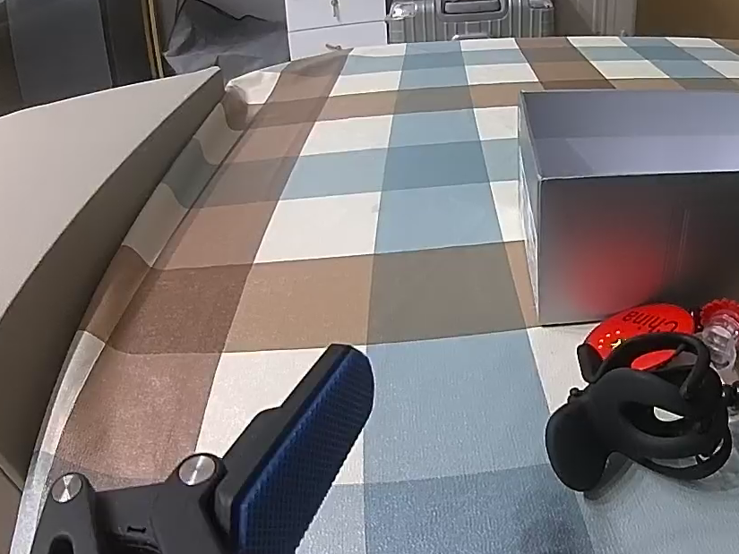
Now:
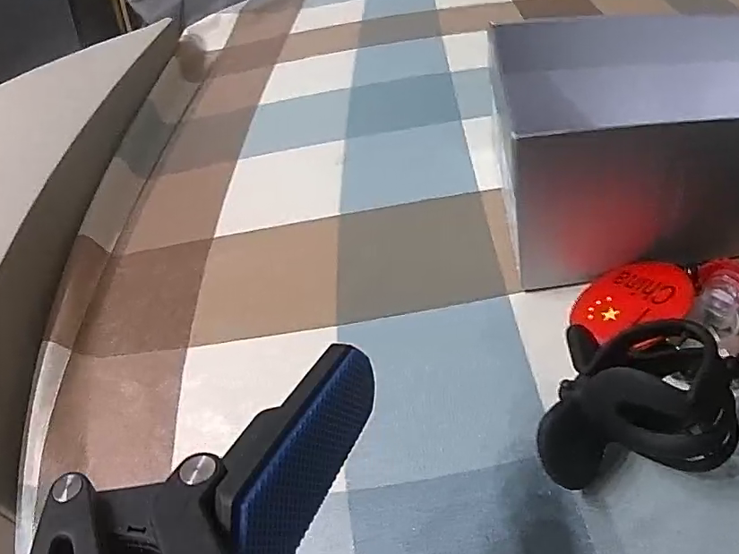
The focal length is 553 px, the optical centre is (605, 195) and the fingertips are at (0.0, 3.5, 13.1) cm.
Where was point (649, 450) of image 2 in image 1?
[649, 454]
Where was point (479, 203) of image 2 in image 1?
[503, 252]
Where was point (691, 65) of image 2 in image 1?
[701, 135]
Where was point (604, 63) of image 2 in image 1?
[621, 133]
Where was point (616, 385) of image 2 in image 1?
[620, 385]
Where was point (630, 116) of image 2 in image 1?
[643, 168]
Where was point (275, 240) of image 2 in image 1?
[311, 270]
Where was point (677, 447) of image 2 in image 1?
[674, 447]
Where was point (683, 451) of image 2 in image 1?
[680, 451]
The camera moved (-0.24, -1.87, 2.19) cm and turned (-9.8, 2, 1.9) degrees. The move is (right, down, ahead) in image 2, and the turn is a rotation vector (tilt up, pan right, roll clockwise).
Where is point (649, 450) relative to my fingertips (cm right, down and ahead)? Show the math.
Match in image 1: (649, 454)
Lens distortion: noticeable, but triangulation still works here
Corrected for the turn = (649, 454) rotated by (9.8, -2, -1.9) degrees = (634, 345)
Disparity in y = 345 - 450 = -105 px
Pixels from centre = 345 - 195 = 150 px
Depth = (focal length * move down - pixels from centre * move ahead) / disparity = (553 * (-1.87) - 150 * 2.19) / (-105) = (-1034.11 - 328.5) / (-105) = -1362.61 / (-105) = 13.0 cm
Right of the camera ~ 1.1 cm
Down from the camera ~ 6.5 cm
From the fingertips = (right, down, depth) - fingertips = (1.1, 6.5, 13.0) - (0.0, 3.5, 13.1) = (1.1, 3.0, -0.1) cm
Between the fingers? no
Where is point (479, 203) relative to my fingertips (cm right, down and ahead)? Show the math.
Match in image 1: (503, 252)
Lens distortion: small
Corrected for the turn = (503, 252) rotated by (9.8, -2, -1.9) degrees = (484, 161)
Disparity in y = 161 - 203 = -42 px
Pixels from centre = 161 - 195 = -34 px
Depth = (focal length * move down - pixels from centre * move ahead) / disparity = (553 * (-1.87) - (-34) * 2.19) / (-42) = (-1034.11 - (-74.46)) / (-42) = -959.65 / (-42) = 22.8 cm
Right of the camera = (x - centre x) * depth / focal length = (479 - 605) * 22.8 / 553 = -5.2 cm
Down from the camera = (y - centre y) * depth / focal length = (203 - 195) * 22.8 / 553 = 0.3 cm
From the fingertips = (right, down, depth) - fingertips = (-5.2, 0.3, 22.8) - (0.0, 3.5, 13.1) = (-5.2, -3.2, 9.7) cm
Between the fingers? no
